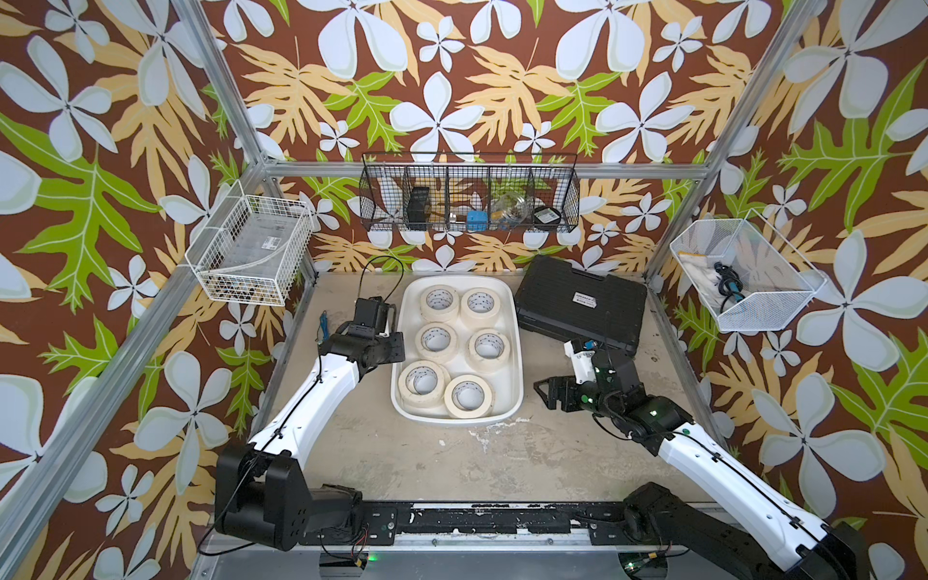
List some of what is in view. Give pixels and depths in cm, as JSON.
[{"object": "white wire basket", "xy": [248, 245], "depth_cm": 79.2}, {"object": "black wire basket", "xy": [412, 198], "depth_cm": 101.5}, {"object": "blue item in basket", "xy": [477, 220], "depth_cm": 96.9}, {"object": "black box in basket", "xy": [418, 199], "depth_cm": 101.8}]
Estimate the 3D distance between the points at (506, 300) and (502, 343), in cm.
15.6
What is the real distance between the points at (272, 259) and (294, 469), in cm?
50.8
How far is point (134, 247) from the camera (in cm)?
58.8
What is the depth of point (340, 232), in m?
1.141
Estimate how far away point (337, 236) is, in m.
1.156
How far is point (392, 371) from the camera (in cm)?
89.3
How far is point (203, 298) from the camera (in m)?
0.737
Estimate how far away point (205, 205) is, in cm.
76.2
